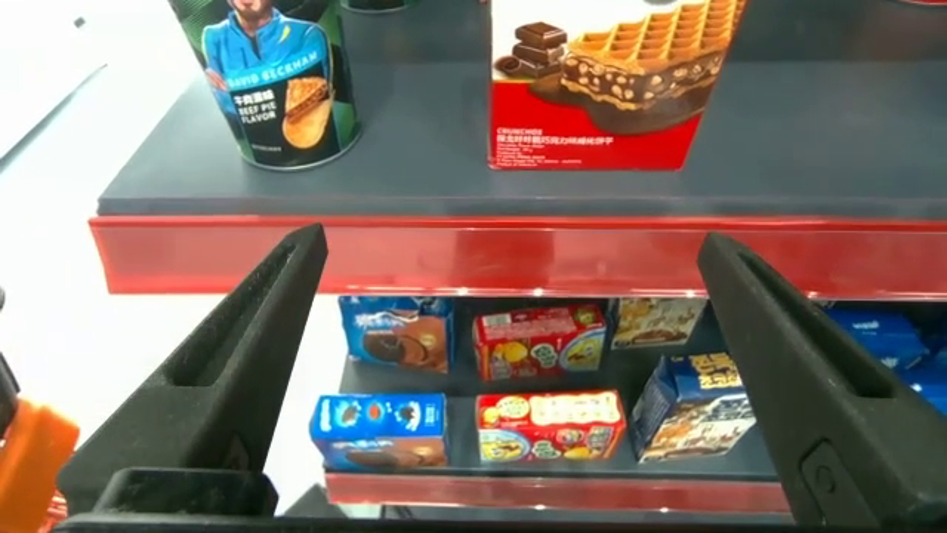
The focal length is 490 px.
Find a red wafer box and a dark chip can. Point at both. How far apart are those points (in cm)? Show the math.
Red wafer box: pixel (607, 82), depth ≈ 20.7 cm
Dark chip can: pixel (281, 74), depth ≈ 21.8 cm
Offset in the image plane ≈ 14.4 cm
Depth offset = 21.8 - 20.7 = 1.1 cm
Straight-line distance = √(offset in the image plane² + depth offset²) = √(14.4² + 1.1²) = 14.4 cm
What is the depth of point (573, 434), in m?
0.493
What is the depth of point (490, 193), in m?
0.233
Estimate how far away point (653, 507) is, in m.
0.539
